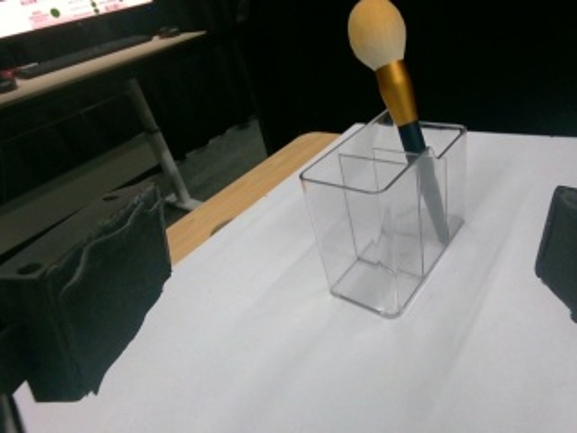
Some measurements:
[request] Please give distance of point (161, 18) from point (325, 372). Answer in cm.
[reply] Around 229.6 centimeters.
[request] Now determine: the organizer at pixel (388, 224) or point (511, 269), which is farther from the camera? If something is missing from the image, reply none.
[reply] It would be point (511, 269).
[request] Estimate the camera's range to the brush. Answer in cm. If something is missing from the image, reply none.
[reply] Depth: 28.9 centimeters.
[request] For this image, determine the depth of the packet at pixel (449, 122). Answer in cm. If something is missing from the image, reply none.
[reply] none
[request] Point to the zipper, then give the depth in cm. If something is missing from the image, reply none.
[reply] none
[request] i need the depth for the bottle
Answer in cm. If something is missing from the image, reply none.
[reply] none
